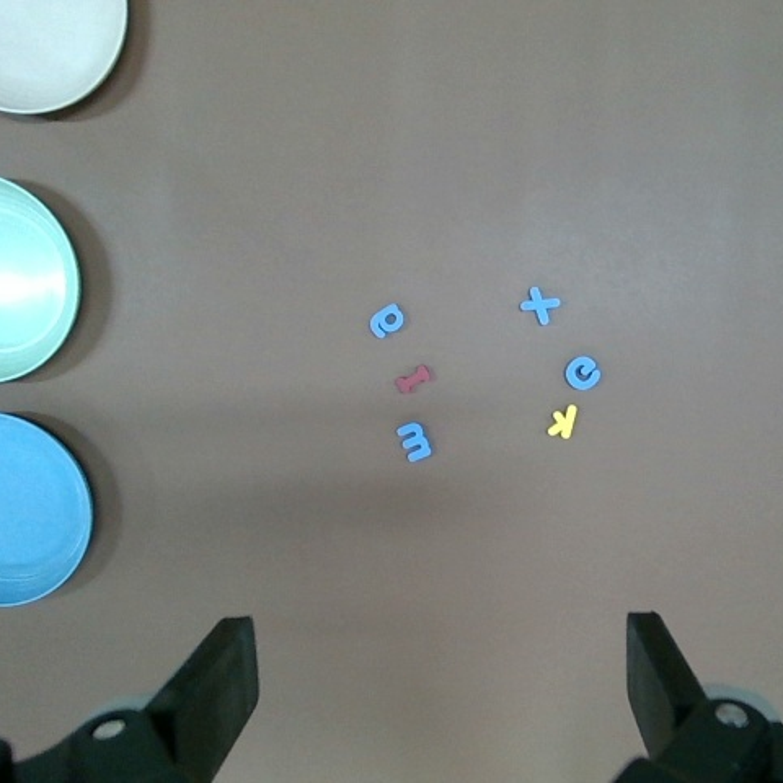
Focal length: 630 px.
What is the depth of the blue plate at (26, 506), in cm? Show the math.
Actual size: about 18.3 cm
Edge pixels: (26, 421), (26, 602)
Size in pixels = 602 - 421 = 181 px
Distance = focal length * actual size / size in pixels = 630 * 18.3 / 181 = 63.7 cm
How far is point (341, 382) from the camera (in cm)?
62.3
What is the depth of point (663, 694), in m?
0.116
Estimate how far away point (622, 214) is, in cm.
60.0
